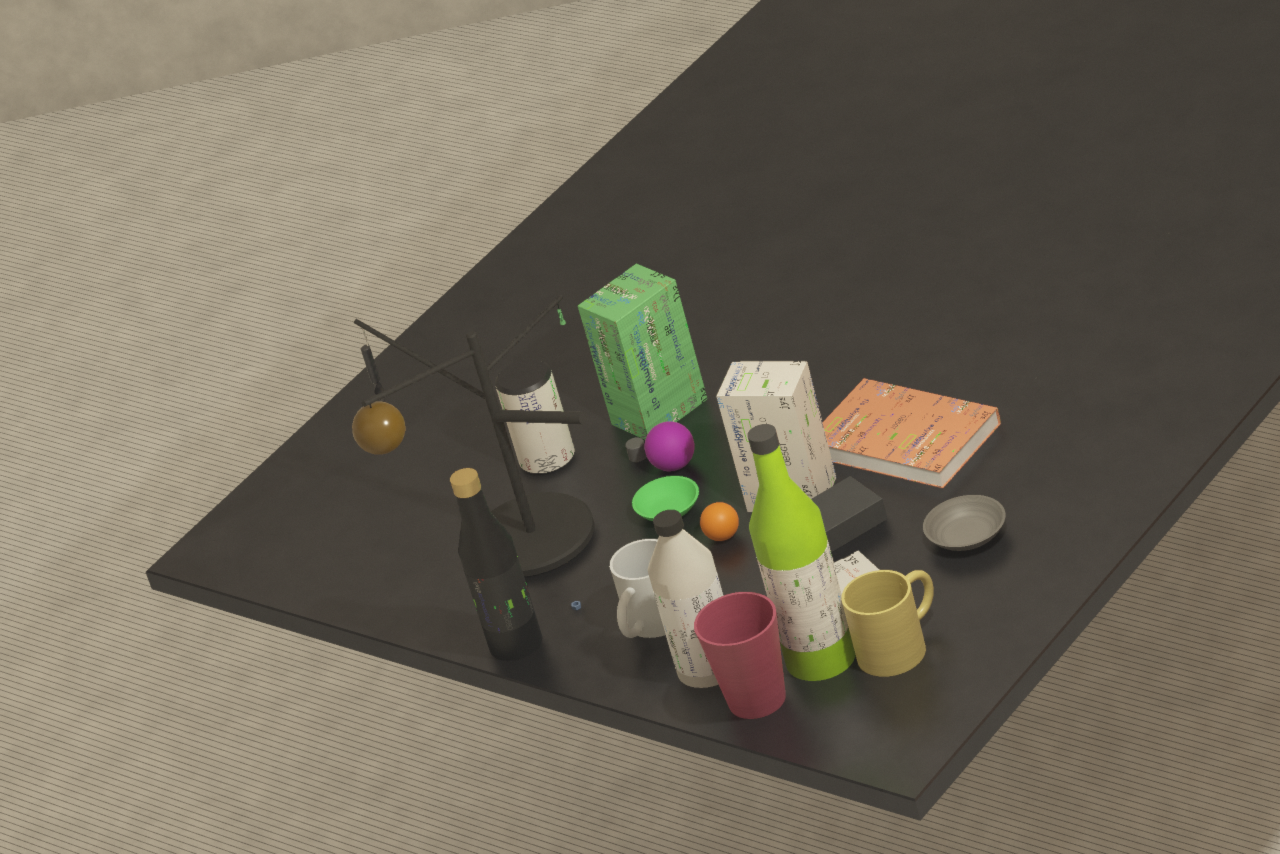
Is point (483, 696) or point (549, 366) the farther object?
point (483, 696)

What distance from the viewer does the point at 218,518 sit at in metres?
5.106

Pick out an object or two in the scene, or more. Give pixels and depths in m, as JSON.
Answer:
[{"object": "cylinder", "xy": [636, 449], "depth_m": 4.993}, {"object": "box", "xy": [782, 408], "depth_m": 4.770}]

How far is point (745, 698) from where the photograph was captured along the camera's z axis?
4564 millimetres

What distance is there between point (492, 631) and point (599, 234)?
823 millimetres

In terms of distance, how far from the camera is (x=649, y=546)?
4.746 m

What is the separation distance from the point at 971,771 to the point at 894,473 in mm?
792

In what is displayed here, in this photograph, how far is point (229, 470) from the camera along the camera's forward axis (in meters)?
6.478

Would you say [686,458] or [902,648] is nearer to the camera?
[902,648]

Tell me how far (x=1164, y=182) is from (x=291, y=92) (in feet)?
8.076

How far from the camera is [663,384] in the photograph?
5.016 meters

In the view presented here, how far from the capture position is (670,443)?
4.938 meters

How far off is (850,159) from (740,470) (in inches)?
27.87

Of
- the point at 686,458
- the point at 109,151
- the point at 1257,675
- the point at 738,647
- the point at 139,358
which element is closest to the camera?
the point at 738,647

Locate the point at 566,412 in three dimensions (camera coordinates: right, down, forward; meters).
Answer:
(-0.080, -0.016, 4.752)

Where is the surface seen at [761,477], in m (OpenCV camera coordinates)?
(0.125, 0.052, 4.490)

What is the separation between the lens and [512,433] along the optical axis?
500.7 centimetres

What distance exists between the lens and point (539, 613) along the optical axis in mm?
4816
